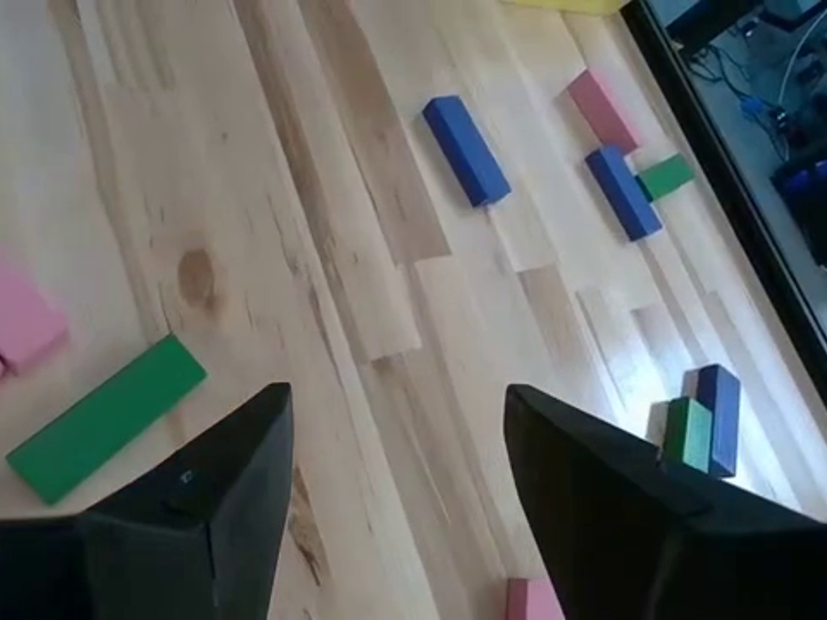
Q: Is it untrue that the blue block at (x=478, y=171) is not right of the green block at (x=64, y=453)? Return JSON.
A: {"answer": "yes"}
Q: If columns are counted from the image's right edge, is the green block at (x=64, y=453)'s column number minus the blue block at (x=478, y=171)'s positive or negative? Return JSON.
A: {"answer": "positive"}
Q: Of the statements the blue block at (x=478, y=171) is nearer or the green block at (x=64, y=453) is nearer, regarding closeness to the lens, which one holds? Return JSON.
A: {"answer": "the green block is nearer"}
